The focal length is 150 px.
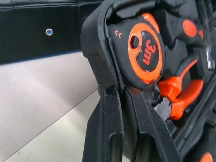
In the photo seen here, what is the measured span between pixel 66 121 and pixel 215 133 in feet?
0.558

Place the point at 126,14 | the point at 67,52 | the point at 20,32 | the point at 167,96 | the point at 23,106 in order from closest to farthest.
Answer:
the point at 126,14
the point at 167,96
the point at 23,106
the point at 20,32
the point at 67,52

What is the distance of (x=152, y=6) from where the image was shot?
13.0cm

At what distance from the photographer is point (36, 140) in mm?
164

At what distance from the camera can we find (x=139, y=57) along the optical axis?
10.8 cm

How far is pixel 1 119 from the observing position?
18.1 centimetres

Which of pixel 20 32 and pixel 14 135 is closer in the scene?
pixel 14 135

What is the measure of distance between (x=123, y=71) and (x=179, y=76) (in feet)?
0.272

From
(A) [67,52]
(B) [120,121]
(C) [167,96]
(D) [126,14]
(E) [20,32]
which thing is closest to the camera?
(B) [120,121]

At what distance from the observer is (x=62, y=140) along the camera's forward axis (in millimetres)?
162

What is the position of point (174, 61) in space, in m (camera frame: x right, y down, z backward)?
(0.067, -0.020, -0.151)

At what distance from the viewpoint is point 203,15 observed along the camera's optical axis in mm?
206

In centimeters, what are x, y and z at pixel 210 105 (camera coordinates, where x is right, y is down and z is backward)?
(12.9, 3.1, -18.7)

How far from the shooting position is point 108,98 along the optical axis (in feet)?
0.261

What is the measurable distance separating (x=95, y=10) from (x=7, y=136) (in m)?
0.166

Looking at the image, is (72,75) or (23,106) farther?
(72,75)

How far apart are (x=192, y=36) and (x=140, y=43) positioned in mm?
101

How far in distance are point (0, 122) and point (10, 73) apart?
10.1cm

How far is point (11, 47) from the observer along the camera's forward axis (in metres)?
0.251

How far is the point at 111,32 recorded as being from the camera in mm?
93

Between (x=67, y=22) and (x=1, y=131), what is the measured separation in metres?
0.195

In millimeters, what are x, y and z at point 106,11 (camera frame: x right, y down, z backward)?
(-1, -43, -93)

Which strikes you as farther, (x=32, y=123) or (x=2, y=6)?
(x=2, y=6)
